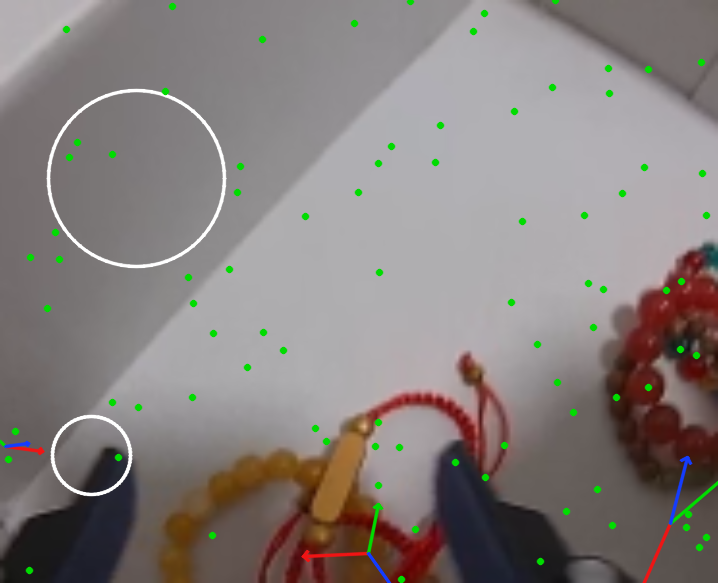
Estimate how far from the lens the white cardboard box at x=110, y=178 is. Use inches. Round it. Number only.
5
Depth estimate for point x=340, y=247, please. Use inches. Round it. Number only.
9
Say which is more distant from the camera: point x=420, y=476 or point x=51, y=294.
point x=420, y=476
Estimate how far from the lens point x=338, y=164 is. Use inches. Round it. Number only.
9
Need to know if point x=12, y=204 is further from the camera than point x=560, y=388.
Nope.
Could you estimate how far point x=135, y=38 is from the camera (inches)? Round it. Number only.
5
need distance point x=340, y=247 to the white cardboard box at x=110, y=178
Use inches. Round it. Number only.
4
